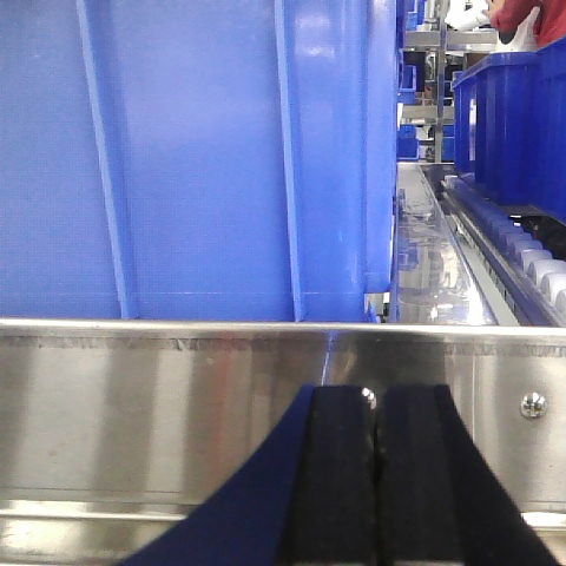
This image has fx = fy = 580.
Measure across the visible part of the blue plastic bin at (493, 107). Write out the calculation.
True span ≈ 19.2 cm
Opposite edges: (490, 197), (496, 54)
Span in the image = √((496 - 490)² + (197 - 54)²) = 143 px
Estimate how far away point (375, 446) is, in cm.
9.1
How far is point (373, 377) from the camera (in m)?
0.227
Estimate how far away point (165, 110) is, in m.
0.206
